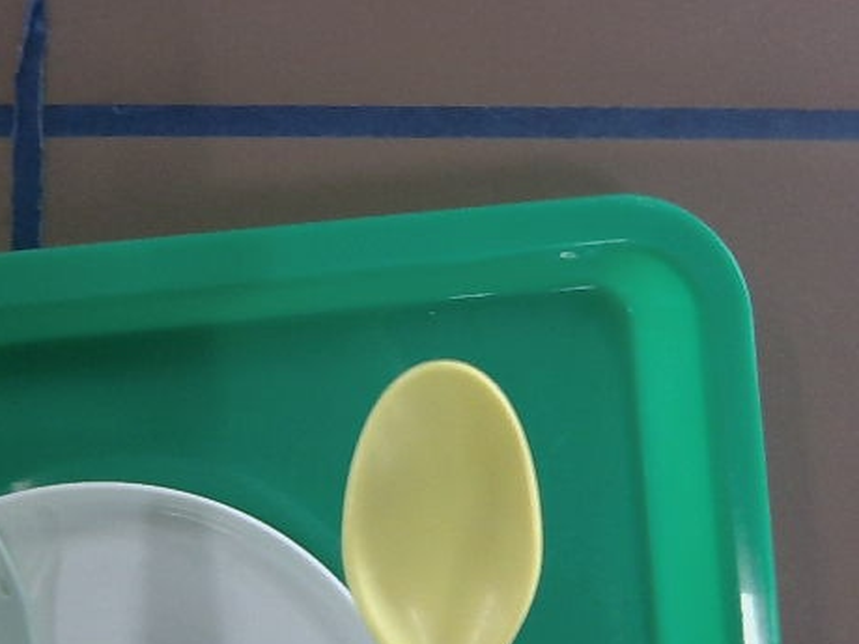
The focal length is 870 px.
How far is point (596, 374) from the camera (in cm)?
26.7
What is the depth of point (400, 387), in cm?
15.8
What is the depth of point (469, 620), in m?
0.144
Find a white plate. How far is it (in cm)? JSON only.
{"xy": [187, 628], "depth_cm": 25.4}
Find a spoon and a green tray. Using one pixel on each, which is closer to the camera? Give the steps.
Spoon: at (441, 501), depth ~ 15.1 cm
Green tray: at (217, 366), depth ~ 26.1 cm
Compare the depths: 15.1 < 26.1
Closer to the camera: spoon
